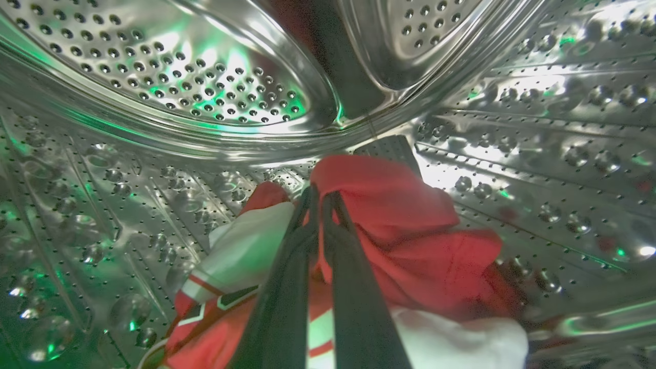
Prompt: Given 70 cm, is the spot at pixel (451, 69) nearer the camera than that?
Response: Yes

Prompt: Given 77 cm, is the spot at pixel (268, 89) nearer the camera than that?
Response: Yes

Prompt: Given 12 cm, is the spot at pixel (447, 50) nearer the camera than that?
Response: No

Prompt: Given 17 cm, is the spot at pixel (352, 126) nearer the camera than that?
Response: No

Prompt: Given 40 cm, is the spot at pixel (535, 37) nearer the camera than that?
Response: Yes

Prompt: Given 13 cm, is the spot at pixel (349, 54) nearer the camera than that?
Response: No

